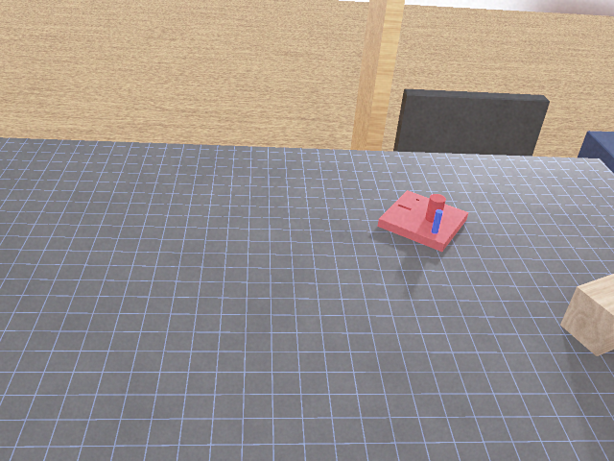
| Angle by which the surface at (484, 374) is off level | 0° |
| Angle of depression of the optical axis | 35° |
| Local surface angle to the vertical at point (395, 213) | 90° |
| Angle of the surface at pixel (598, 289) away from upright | 90° |
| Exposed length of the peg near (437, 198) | 2.9 cm |
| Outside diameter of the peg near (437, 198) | 1.8 cm |
